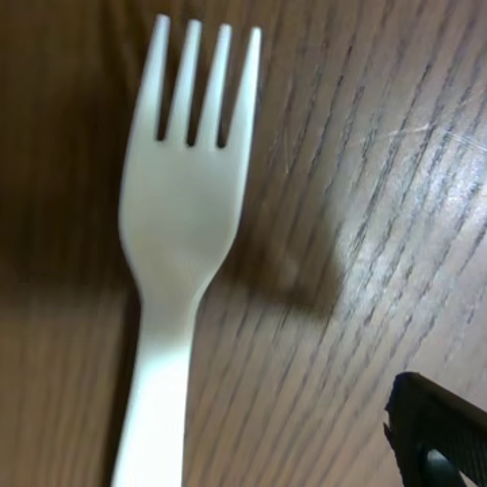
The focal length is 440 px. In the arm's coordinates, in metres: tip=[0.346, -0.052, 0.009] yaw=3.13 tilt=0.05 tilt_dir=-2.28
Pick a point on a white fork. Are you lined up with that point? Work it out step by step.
White fork: at (181, 184)
Spot straight below the gripper: (177, 343)
Gap right in the picture ≈ 0.001 m
Gap up in the picture ≈ 0.043 m
Picture right, in the arm's axes = (cos(yaw), sin(yaw)) = (cos(3.13), sin(3.13)) = (-1.000, 0.012)
Picture up, in the arm's axes = (-sin(yaw), cos(yaw)) = (-0.012, -1.000)
Move = gap right * picture right + gap up * picture up = 0.001 * (-1.000, 0.012) + 0.043 * (-0.012, -1.000) = (-0.002, -0.043) m
Target = tip + move = (0.346, -0.052) + (-0.002, -0.043) = (0.344, -0.095) m
Distance to move = sqrt((-0.002)^2 + (-0.043)^2) = 0.043 m
Lined up (within 0.02 m)? 0.043 >= 0.02, so no
